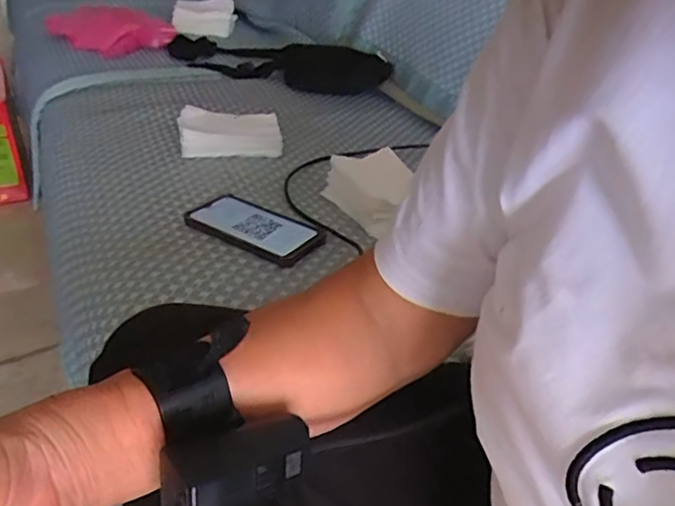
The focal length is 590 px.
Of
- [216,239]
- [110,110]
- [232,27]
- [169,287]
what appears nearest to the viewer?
[169,287]

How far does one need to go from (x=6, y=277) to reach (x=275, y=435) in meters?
1.506

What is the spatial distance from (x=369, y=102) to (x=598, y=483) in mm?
954

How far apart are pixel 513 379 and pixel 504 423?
0.020 metres

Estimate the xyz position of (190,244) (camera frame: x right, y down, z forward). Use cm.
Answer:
(-16.6, -0.9, 66.2)

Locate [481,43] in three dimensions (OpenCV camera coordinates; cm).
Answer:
(23.6, -34.5, 96.2)

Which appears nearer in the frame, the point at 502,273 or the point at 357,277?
the point at 502,273

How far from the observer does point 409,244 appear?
12.27 inches

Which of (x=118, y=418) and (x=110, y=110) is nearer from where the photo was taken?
(x=118, y=418)

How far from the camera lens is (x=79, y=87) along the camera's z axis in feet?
3.597

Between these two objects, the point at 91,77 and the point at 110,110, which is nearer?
the point at 110,110

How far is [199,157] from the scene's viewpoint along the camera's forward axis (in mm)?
859

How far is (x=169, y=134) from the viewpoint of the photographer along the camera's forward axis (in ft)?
3.200

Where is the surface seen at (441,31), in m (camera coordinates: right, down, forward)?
(0.182, -0.388, 1.027)

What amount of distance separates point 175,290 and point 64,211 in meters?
0.553

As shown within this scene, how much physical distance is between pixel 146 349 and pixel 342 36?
998 millimetres

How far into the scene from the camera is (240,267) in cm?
62.9

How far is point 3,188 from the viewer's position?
5.166 feet

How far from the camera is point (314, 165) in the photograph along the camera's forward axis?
0.881m

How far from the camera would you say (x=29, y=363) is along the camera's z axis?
1.092 meters

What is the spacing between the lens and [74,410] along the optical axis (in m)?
0.251

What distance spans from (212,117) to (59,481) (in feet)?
2.458

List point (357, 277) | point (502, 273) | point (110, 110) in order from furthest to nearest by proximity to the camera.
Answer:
point (110, 110)
point (357, 277)
point (502, 273)
